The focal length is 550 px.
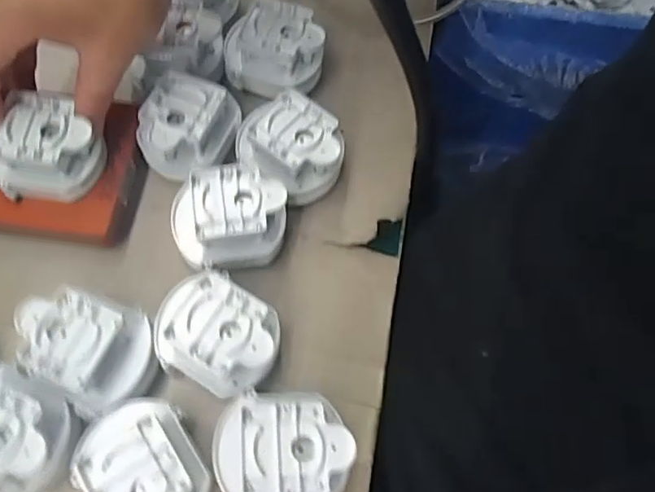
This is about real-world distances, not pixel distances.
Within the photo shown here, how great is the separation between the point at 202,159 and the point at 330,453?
0.198m

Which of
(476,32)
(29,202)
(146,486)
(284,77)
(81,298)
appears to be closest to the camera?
(146,486)

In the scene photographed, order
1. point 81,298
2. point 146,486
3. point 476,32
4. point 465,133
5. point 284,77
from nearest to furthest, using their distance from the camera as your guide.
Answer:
point 146,486, point 81,298, point 284,77, point 476,32, point 465,133

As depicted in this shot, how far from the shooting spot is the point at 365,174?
38.7 cm

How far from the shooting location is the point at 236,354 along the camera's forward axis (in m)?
0.289

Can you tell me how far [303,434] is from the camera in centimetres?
27.7

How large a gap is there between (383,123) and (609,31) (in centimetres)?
45.7

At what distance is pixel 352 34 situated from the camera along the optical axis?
0.432m

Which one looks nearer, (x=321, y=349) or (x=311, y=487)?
(x=311, y=487)

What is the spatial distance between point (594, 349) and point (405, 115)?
207 millimetres

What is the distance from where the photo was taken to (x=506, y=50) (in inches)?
28.47

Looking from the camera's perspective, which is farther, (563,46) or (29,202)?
(563,46)

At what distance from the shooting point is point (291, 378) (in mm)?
335

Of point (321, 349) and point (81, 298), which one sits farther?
point (321, 349)

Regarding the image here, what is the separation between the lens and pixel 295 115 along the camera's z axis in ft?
1.135

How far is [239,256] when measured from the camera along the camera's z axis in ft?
1.091

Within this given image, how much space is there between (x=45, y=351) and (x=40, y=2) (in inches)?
7.07

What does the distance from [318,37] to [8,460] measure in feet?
1.015

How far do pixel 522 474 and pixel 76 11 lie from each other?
0.317 m

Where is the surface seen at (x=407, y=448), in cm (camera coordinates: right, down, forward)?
(4.8, 12.4, 35.0)

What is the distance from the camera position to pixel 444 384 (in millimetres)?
315

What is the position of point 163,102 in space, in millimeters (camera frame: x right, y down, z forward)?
(-105, -92, 342)

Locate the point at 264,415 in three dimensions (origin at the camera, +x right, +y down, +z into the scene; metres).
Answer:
(-0.033, 0.085, 0.278)
